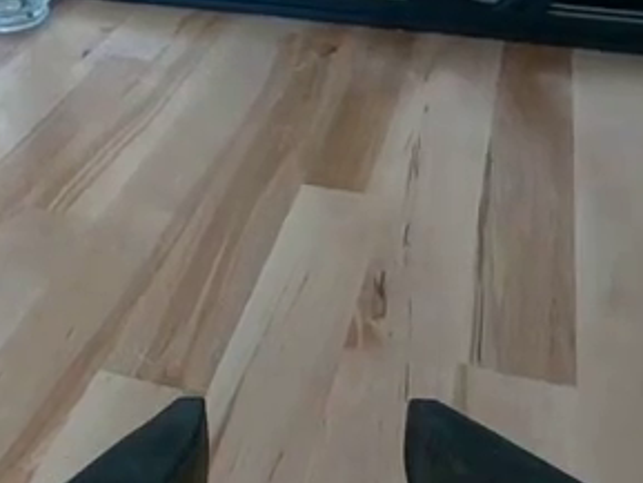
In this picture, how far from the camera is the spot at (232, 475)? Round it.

Approx. 23 cm

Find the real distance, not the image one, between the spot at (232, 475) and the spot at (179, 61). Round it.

Approx. 32 cm

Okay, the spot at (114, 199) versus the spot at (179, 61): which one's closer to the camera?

The spot at (114, 199)

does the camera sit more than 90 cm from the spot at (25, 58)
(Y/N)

N

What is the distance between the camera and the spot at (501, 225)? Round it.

Approx. 35 cm

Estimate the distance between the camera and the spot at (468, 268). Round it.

Approx. 32 cm

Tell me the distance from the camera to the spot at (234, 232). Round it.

Approx. 34 cm

